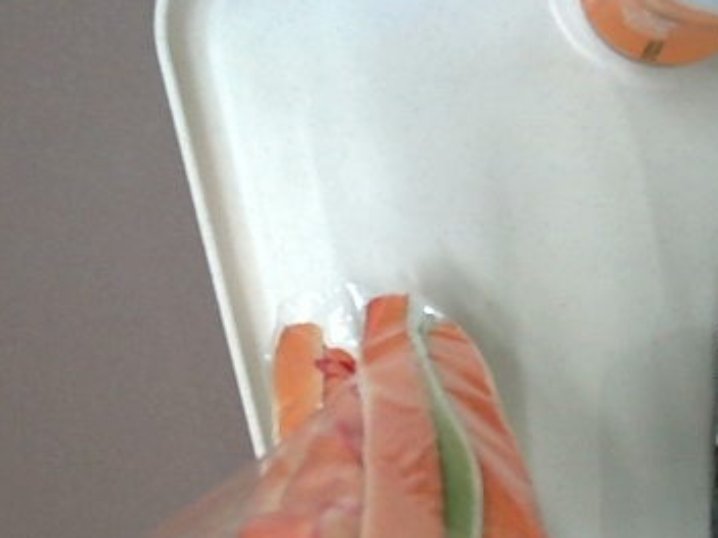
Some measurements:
Query: The point at 115,300 nearer to the lens than the point at 433,373? (Y/N)
Result: N.
Query: Is the point at 306,490 nearer the camera than the point at 513,104, or is it the reverse?
Result: The point at 306,490.
Query: Can you tell how far the tray located at 413,133 is from the camera? Roughly is fine.
Result: Roughly 224mm.
Query: Checking: how far is the point at 249,369 from my camera right now? Roughly is fine.
Result: I'd say 232mm.
Query: Estimate the camera's range to the point at 388,98. Roughly is fine.
Result: It's about 224mm away.
Query: The point at 411,467 — depth? Roughly is fine.
Result: The camera is 130mm from the point at 411,467.
Query: Estimate how far the tray located at 413,133 lies from the point at 249,369 in the physical scene. Roughly is fine.
Result: Just about 82mm.
